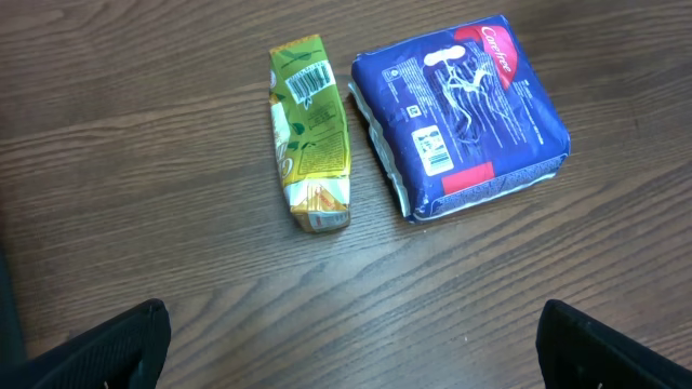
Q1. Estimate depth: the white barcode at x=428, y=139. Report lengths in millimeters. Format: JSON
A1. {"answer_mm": 236}

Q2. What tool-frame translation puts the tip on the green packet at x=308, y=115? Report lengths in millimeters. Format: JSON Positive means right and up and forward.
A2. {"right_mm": -26, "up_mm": 16, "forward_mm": 169}

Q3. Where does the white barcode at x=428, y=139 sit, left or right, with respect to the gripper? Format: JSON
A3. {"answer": "right"}

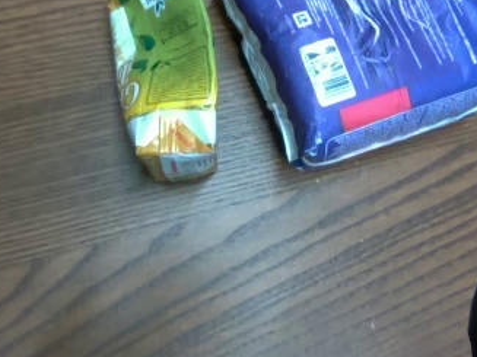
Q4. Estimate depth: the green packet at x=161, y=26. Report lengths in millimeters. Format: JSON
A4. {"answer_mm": 240}

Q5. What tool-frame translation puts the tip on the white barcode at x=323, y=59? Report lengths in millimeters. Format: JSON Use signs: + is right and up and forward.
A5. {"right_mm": 55, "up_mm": 0, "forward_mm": 158}

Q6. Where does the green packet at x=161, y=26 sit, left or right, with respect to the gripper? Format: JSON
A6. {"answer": "left"}

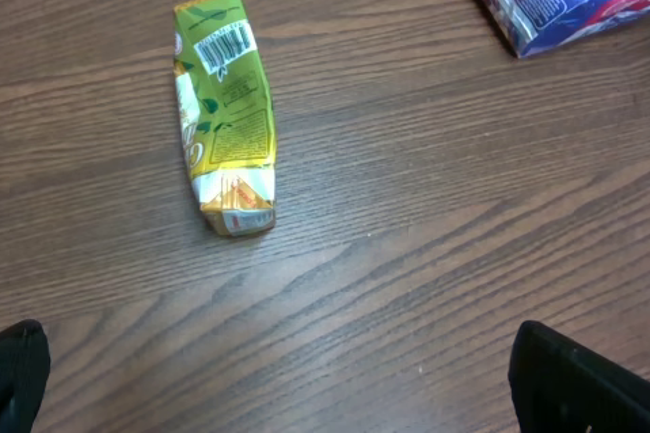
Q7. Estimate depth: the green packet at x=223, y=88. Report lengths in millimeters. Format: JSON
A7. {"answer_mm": 240}

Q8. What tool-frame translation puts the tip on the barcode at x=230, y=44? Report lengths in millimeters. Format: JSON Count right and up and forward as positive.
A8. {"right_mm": -22, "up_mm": 38, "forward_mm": 179}

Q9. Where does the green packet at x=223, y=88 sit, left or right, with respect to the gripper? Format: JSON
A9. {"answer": "left"}

